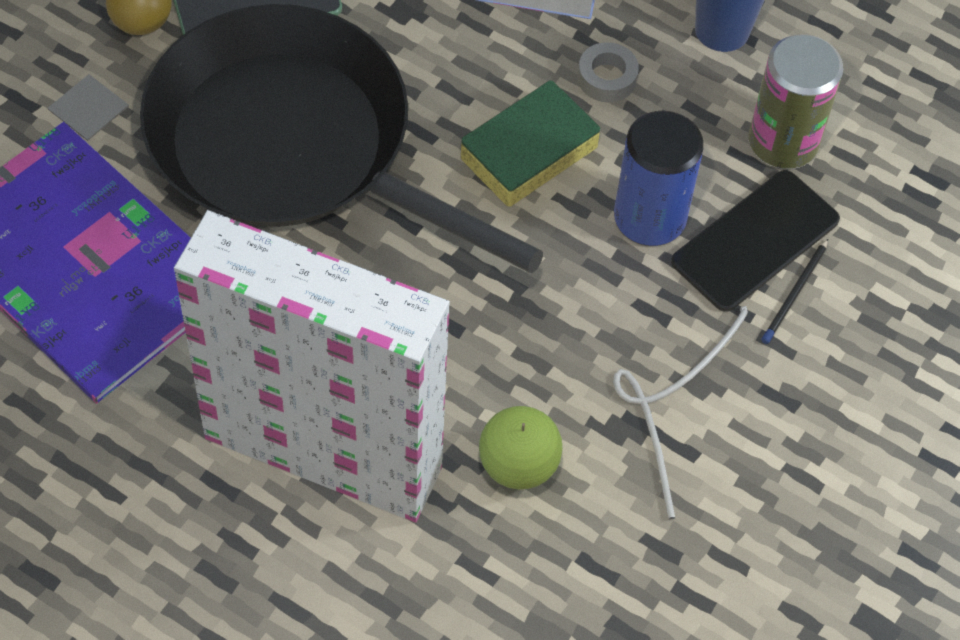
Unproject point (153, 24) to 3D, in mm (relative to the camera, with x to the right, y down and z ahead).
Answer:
(-302, -274, 1874)

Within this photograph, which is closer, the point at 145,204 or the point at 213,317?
the point at 213,317

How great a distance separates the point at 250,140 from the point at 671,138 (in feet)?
1.289

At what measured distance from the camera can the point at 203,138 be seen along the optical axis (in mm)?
1844

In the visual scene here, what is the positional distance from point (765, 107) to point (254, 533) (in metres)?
0.587

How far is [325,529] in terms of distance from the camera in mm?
1659

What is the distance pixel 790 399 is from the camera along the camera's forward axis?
1735 millimetres

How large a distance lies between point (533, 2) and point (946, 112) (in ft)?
1.320

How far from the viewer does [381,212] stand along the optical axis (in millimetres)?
1816

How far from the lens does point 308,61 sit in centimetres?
189.2

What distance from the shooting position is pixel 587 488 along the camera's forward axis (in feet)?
5.532

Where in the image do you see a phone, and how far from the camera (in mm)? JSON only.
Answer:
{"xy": [755, 240], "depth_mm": 1805}

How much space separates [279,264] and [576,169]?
461 mm

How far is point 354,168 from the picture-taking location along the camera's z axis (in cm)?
183.3

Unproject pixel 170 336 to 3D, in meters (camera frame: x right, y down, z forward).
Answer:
(-0.265, 0.014, 1.731)

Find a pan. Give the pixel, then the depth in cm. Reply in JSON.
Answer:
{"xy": [290, 123], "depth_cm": 185.6}

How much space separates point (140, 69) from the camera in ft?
6.185

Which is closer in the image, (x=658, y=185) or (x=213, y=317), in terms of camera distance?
(x=213, y=317)

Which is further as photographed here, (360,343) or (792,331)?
(792,331)
